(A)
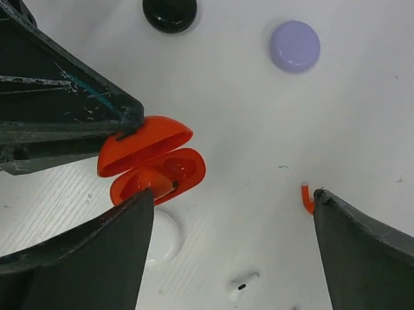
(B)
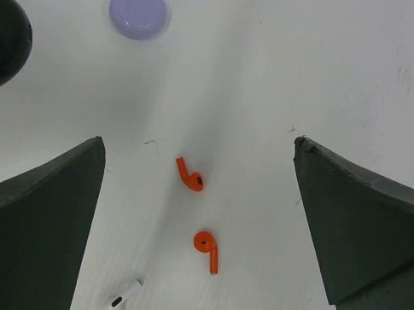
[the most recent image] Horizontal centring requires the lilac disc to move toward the right.
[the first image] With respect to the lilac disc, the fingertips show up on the left side of the frame.
